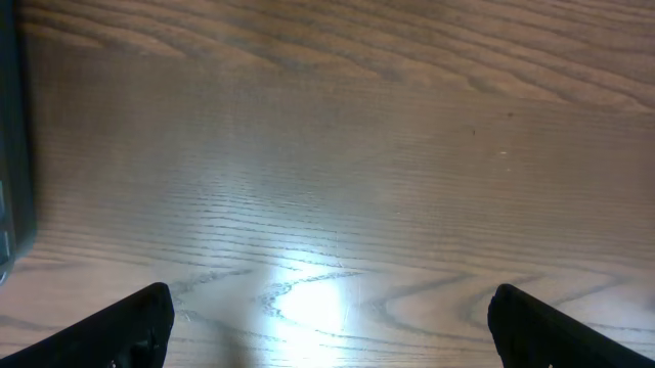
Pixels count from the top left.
Looking at this photo, what's the depth of the point at <553, 174> in cm?
=> Its depth is about 32.8 cm.
How far away from the viewer does the point at <149, 59> sit in cm?
=> Looks like 25.9 cm.
Depth estimate for the point at <95, 116>, please. [cm]
=> The depth is 26.3 cm.
Say the depth of the point at <427, 95>. [cm]
=> 29.4 cm, roughly.
Estimate the camera's range to the point at <568, 29>. [cm]
=> Estimated at 29.7 cm.
Tell me the distance from the viewpoint to the point at <348, 90>. [cm]
=> Approximately 28.4 cm.
Tell me the distance between the camera and the point at <626, 127>. [cm]
=> It's roughly 32.7 cm from the lens.
So how far is the point at <553, 174> from the point at <95, 116> in cm?
=> It's about 41.7 cm.
